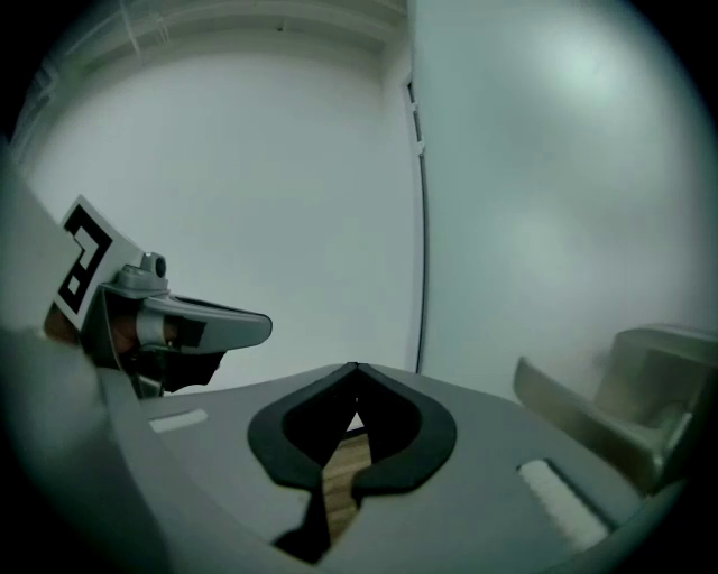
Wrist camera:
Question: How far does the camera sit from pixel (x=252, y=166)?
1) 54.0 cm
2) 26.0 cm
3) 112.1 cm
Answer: 1) 54.0 cm

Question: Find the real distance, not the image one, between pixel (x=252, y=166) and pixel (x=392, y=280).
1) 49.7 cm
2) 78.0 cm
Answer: 2) 78.0 cm

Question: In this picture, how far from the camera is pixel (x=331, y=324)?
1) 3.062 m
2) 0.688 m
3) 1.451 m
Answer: 2) 0.688 m

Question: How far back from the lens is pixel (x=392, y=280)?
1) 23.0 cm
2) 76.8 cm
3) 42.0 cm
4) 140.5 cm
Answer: 2) 76.8 cm

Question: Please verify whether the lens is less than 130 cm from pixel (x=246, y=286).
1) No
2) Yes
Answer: 2) Yes

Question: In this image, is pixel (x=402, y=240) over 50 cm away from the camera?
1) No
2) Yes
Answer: 2) Yes

